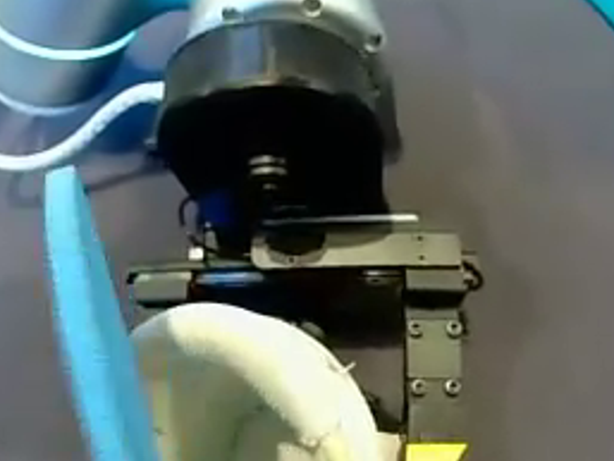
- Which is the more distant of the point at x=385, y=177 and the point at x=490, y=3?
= point at x=490, y=3
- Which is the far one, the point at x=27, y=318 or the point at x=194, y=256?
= point at x=27, y=318
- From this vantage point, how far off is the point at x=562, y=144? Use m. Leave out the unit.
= 0.27
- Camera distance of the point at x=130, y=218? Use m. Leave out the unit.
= 0.29
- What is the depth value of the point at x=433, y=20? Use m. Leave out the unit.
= 0.35
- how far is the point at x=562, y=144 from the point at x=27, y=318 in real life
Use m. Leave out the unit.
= 0.34
